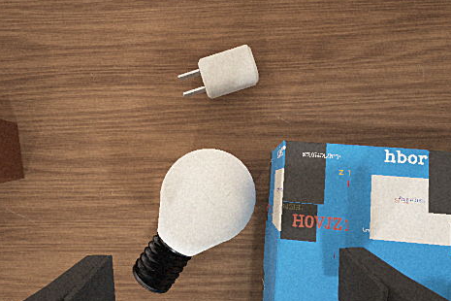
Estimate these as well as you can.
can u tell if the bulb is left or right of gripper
left
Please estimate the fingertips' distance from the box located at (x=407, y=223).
about 84 mm
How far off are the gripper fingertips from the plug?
about 122 mm
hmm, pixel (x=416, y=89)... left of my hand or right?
right
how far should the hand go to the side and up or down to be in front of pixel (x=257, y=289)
21 mm to the right and 48 mm down
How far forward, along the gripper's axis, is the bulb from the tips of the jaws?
about 24 mm
